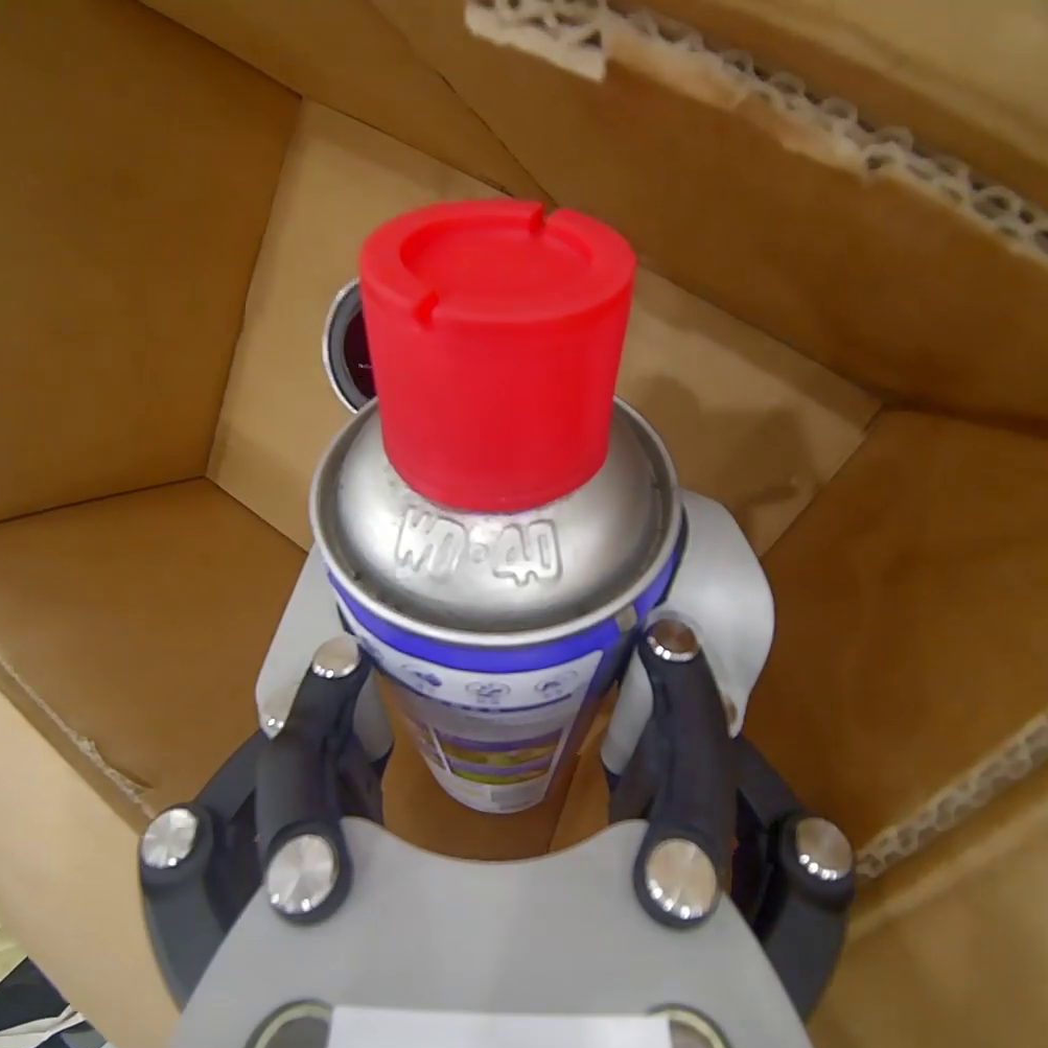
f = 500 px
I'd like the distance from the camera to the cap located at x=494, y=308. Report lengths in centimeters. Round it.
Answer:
5 centimeters
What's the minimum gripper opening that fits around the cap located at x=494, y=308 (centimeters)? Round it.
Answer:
3 centimeters
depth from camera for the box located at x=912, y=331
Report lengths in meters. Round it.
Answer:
0.09 meters
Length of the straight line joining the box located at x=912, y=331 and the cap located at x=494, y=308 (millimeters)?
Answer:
87 millimeters
